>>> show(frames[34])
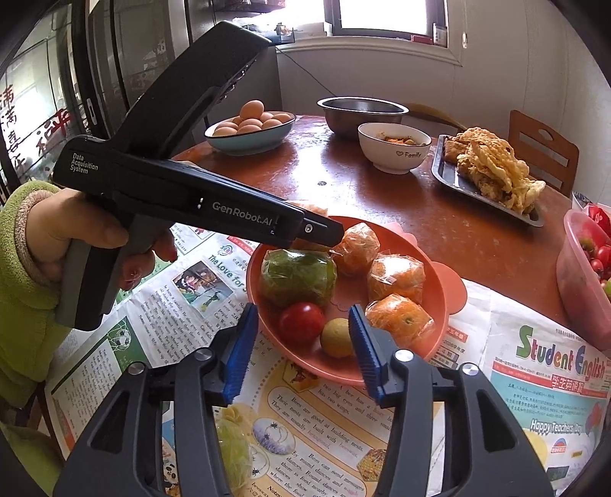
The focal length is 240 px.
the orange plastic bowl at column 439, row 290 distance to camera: 151 millimeters
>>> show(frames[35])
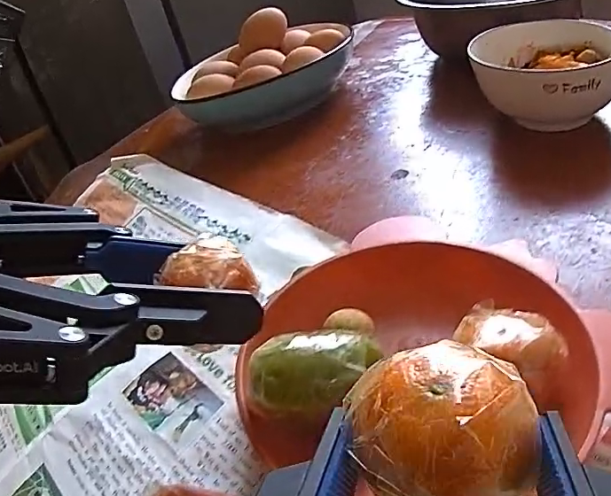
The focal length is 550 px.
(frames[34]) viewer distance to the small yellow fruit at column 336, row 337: 137 millimeters
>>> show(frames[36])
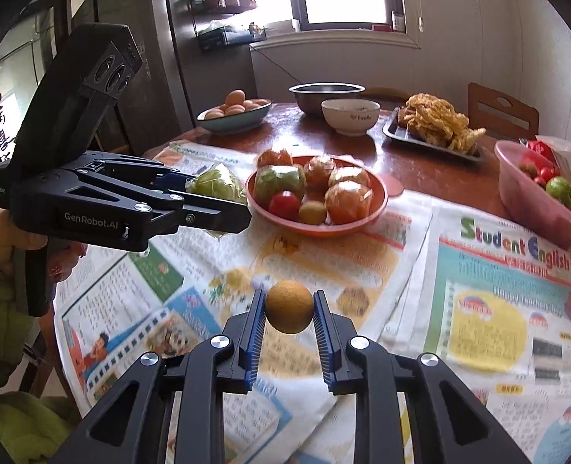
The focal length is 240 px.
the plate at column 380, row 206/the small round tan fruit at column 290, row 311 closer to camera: the small round tan fruit
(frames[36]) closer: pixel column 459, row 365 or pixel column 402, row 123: pixel column 459, row 365
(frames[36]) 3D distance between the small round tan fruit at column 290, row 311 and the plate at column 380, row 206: 145 millimeters
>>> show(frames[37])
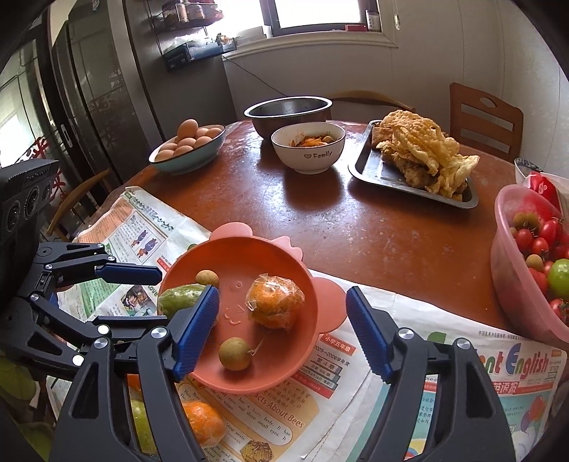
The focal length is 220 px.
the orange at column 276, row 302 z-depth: 153 millimeters
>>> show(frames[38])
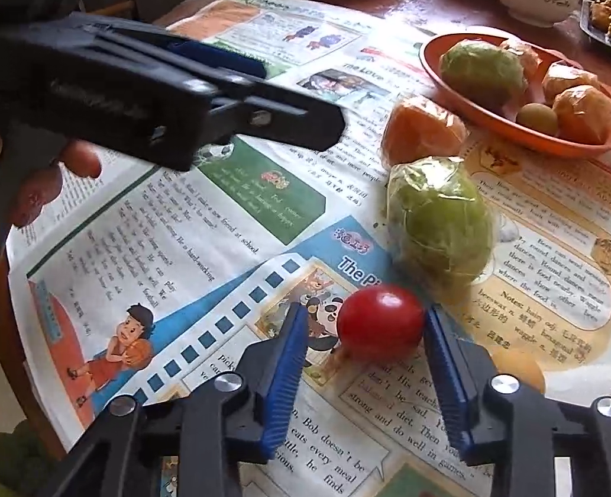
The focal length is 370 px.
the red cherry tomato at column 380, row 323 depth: 114 millimeters
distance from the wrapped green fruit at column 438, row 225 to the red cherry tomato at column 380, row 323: 39 millimeters
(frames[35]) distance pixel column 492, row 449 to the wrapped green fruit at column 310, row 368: 107 millimeters
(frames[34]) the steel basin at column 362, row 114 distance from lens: 346 millimeters
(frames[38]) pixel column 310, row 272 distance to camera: 155 millimeters
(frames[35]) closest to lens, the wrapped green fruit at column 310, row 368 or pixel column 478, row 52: the wrapped green fruit at column 310, row 368
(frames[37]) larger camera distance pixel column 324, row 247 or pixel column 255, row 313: pixel column 324, row 247
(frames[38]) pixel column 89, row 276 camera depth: 168 millimeters
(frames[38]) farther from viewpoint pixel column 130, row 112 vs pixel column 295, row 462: pixel column 295, row 462
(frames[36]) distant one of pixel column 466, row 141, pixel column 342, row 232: pixel column 466, row 141
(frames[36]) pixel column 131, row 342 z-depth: 153 millimeters
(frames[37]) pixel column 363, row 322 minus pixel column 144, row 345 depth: 28 millimeters
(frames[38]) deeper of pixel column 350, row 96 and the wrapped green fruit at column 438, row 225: pixel column 350, row 96
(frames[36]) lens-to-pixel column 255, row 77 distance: 1157 millimeters
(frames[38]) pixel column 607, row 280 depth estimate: 126 millimeters
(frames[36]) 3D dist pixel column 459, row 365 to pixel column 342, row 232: 143 millimeters
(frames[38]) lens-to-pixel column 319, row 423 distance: 118 millimeters
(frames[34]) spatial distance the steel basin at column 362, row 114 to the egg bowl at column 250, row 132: 201 millimeters
